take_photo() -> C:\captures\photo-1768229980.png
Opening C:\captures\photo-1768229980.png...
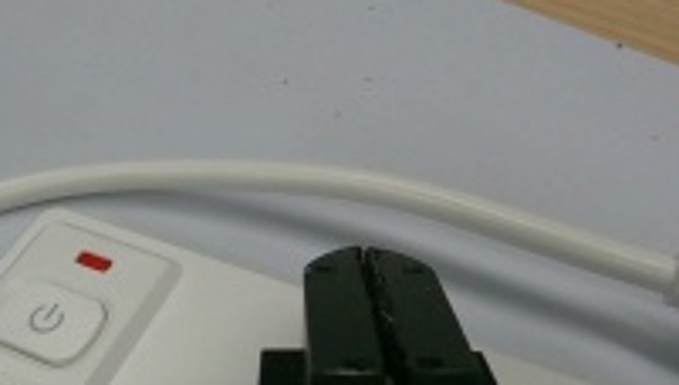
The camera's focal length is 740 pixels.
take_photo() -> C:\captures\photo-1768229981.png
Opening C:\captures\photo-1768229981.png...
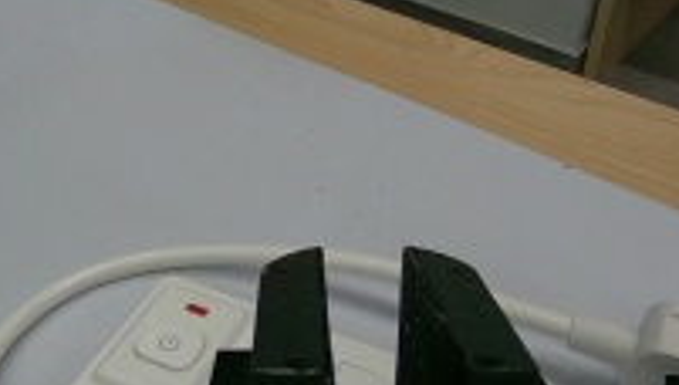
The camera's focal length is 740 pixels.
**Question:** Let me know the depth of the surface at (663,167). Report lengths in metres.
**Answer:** 0.323

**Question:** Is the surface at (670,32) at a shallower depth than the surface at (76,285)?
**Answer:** No

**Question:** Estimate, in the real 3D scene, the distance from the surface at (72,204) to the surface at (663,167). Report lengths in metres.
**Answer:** 0.246

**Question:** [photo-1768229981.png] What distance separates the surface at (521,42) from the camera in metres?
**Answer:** 1.479

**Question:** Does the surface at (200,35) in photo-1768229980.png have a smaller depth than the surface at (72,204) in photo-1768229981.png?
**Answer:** Yes

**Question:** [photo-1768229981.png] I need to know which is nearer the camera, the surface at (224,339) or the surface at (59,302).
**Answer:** surface at (224,339)

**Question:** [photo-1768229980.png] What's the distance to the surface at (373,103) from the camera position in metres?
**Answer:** 0.199

